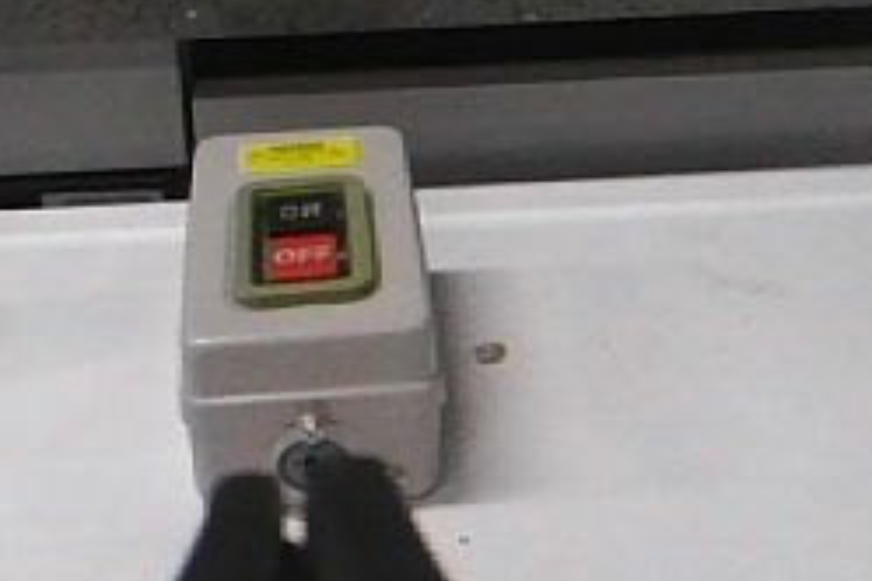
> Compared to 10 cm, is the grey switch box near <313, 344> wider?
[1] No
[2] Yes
[1] No
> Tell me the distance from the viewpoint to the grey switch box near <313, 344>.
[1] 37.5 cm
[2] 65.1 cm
[1] 37.5 cm
